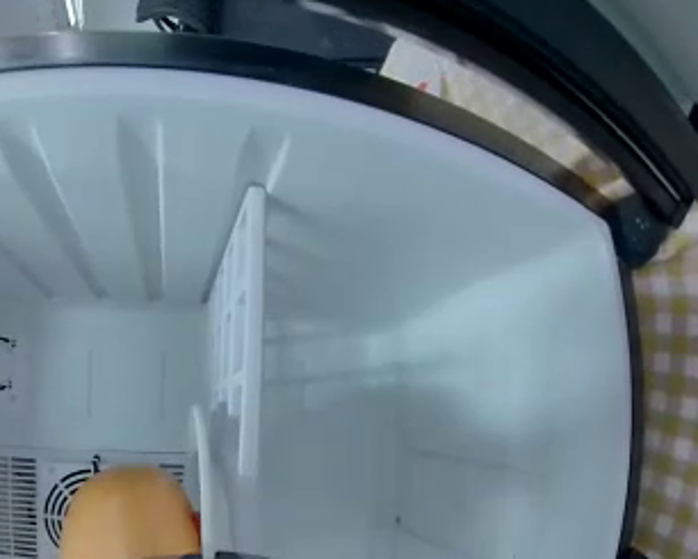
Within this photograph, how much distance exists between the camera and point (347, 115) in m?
0.115

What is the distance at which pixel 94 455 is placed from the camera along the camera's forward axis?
0.186m

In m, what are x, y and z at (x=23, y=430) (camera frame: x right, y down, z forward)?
(-0.242, 0.103, 0.165)

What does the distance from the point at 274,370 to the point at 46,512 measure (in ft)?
0.741

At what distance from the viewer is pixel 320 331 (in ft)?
1.003

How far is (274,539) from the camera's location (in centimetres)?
22.8

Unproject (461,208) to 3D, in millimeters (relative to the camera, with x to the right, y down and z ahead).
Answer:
(50, -31, 164)

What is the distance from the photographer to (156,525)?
0.093 metres

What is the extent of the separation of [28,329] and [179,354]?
0.129 metres

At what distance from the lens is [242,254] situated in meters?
0.134

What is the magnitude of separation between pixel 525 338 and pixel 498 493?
9.6cm

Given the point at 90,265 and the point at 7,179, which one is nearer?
the point at 7,179

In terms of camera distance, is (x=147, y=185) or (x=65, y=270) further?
(x=65, y=270)

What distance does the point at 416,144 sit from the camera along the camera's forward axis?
0.127 meters

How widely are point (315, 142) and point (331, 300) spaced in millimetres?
153

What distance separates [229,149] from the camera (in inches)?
4.52

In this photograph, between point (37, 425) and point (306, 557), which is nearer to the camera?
point (37, 425)

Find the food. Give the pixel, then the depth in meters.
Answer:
[119, 519], 0.088 meters
